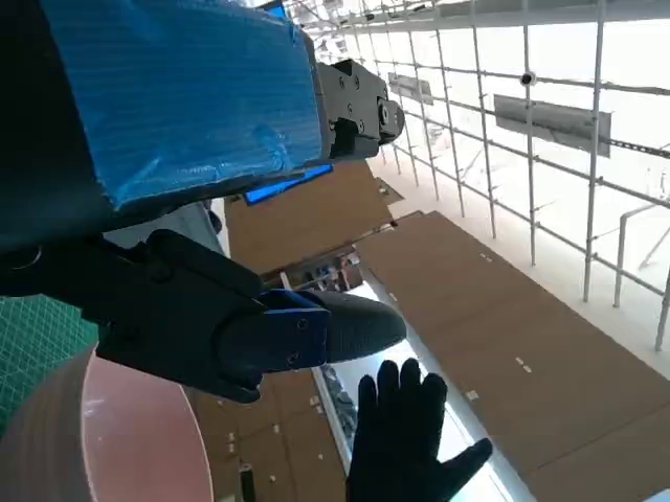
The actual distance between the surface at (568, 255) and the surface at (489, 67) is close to 1.7 meters.
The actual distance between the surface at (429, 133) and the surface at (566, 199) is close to 2.0 meters.
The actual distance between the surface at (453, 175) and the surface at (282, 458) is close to 3.5 meters.
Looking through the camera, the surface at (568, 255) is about 3.3 meters away.
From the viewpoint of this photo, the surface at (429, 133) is 4.8 meters away.
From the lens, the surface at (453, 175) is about 4.6 meters away.
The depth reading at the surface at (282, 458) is 2.2 meters.
